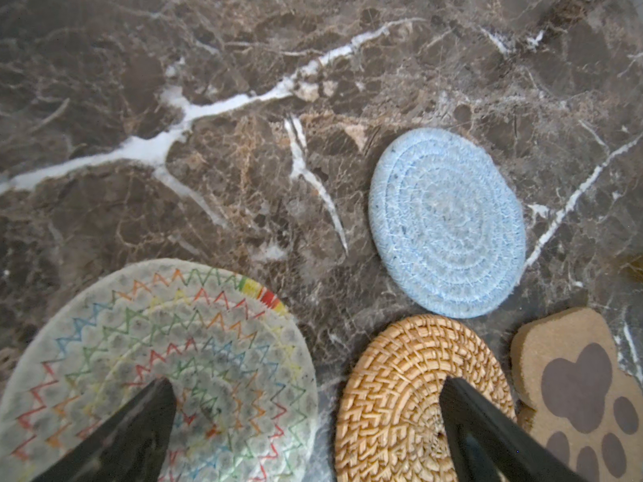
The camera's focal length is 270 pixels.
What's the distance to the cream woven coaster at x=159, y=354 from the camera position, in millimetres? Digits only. 100
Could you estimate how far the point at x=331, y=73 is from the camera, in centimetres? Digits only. 15.4
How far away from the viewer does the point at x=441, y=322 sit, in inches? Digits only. 5.8
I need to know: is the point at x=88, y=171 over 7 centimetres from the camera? yes
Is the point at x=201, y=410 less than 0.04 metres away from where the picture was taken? no
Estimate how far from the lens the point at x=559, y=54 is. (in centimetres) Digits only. 24.1
